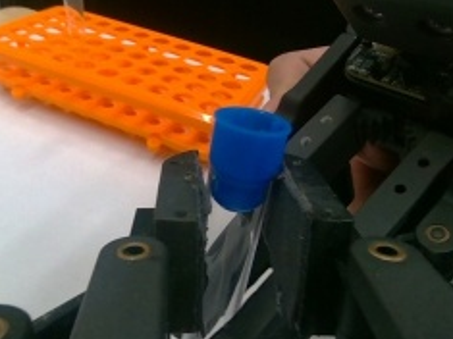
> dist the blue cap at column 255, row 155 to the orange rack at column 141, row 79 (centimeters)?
25.8 centimeters
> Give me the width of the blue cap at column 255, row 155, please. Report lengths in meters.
0.016 meters
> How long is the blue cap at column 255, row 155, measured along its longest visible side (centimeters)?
2.4 centimeters
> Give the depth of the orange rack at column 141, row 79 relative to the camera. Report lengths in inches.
13.1 inches
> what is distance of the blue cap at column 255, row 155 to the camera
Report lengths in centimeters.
9.1 centimeters
